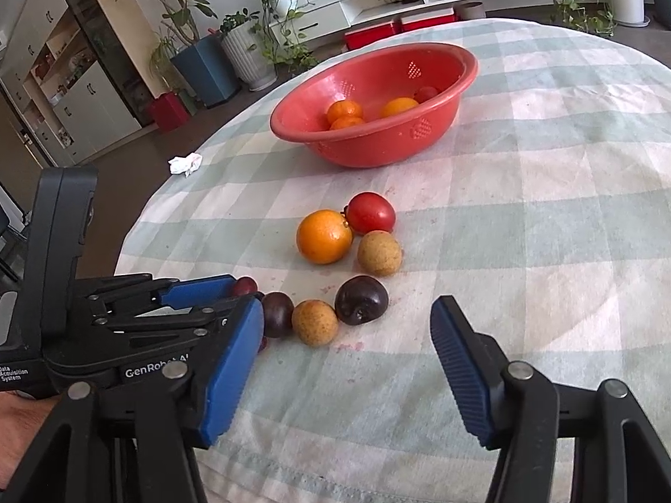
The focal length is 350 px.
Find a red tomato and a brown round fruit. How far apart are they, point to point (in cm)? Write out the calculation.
Red tomato: pixel (369, 212), depth: about 22.6 cm
Brown round fruit: pixel (315, 325), depth: about 18.3 cm
Difference across the image: about 7.0 cm
Depth difference = 22.6 - 18.3 = 4.3 cm
Straight-line distance = sqrt(difference across the image^2 + depth difference^2) = sqrt(7.0^2 + 4.3^2) = 8.2 cm
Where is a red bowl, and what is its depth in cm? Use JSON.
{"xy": [372, 78], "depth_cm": 37.7}
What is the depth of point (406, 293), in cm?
19.8
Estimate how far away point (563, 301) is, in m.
0.152
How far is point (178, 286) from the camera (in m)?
0.217
